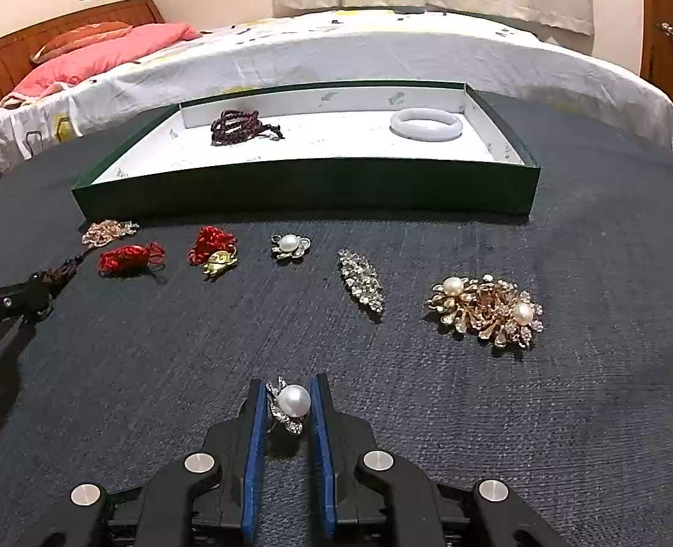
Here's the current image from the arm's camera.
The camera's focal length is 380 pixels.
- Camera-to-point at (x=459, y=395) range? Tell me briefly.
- 5.2 inches, roughly.
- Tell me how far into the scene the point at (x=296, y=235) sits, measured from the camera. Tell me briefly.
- Estimated at 8.4 inches.
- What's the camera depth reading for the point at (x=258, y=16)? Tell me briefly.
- Depth: 68.6 inches.
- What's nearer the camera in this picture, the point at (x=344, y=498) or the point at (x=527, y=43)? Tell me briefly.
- The point at (x=344, y=498) is in front.
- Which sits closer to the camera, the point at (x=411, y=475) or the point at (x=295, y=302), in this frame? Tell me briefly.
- the point at (x=411, y=475)
